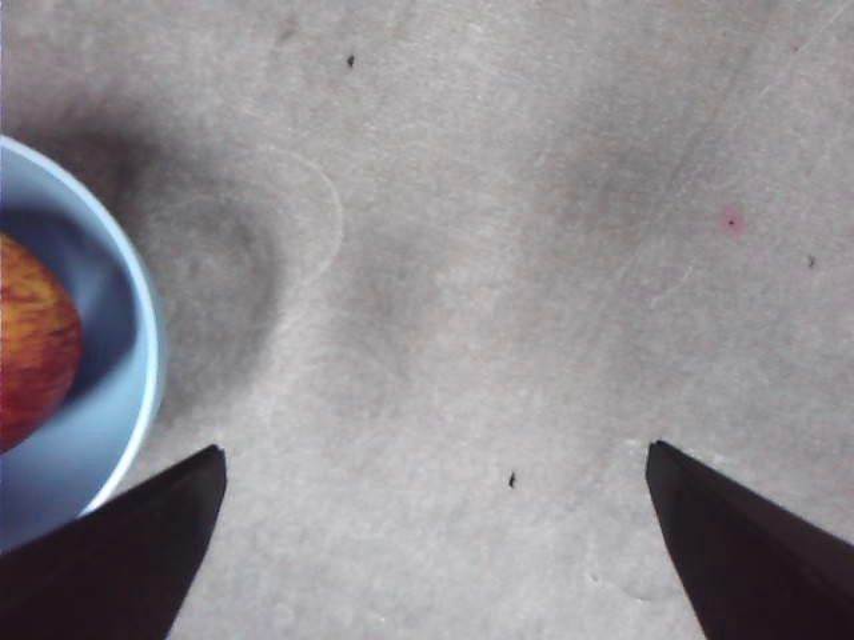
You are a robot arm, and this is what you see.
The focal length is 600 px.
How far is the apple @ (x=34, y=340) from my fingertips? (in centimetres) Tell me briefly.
Estimated at 11.7 centimeters.
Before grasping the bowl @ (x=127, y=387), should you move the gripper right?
No.
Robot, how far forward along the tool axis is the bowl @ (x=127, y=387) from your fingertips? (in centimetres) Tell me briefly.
Approx. 7.1 centimeters.
